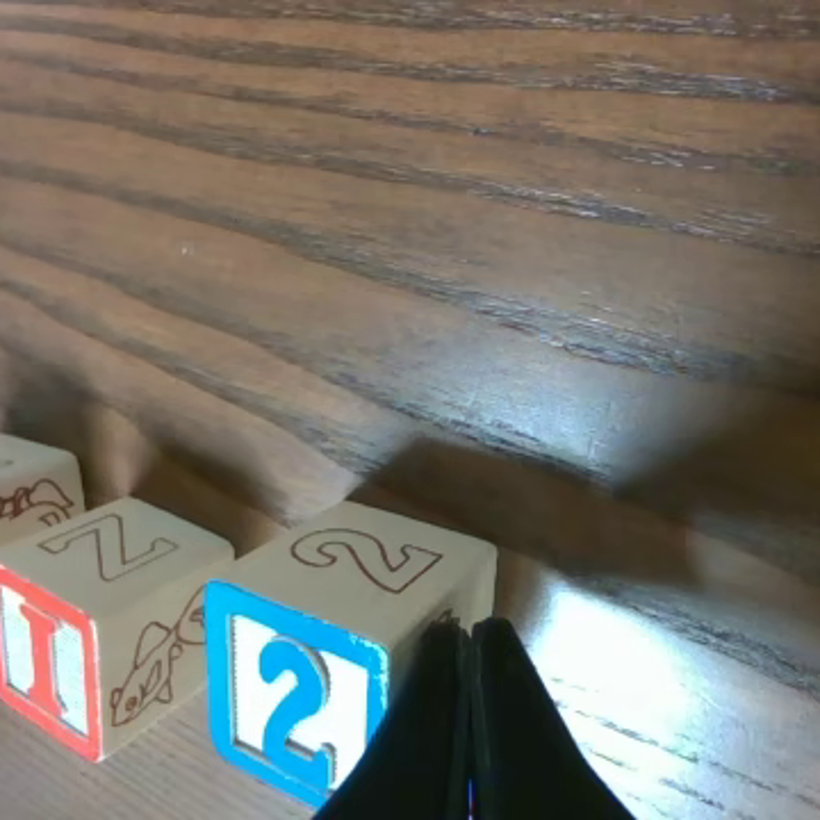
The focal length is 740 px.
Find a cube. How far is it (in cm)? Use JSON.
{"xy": [322, 607], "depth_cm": 9.2}
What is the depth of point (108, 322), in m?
0.140
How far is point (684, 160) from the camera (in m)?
0.086
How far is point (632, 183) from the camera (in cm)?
8.9
